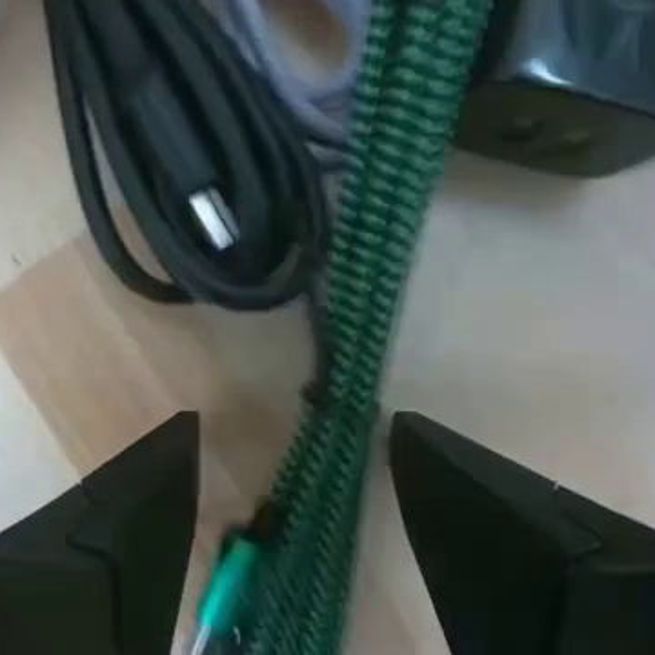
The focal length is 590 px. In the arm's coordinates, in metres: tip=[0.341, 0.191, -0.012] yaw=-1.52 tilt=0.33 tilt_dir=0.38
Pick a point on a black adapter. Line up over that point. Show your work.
Black adapter: at (597, 66)
Where the gripper would land: (299, 432)
Error right in the picture ≈ 0.039 m
Error up in the picture ≈ 0.055 m
Picture right, in the arm's axes = (cos(yaw), sin(yaw)) = (cos(-1.52), sin(-1.52)) = (0.051, -0.999)
Picture up, in the arm's axes = (-sin(yaw), cos(yaw)) = (0.999, 0.051)
Move = error right * picture right + error up * picture up = 0.039 * (0.051, -0.999) + 0.055 * (0.999, 0.051) = (0.057, -0.036) m
Target = tip + move = (0.341, 0.191) + (0.057, -0.036) = (0.398, 0.155) m
Length of the move = sqrt(0.057^2 + (-0.036)^2) = 0.067 m
Already lined up (within 0.02 m)? 0.067 >= 0.02, so no
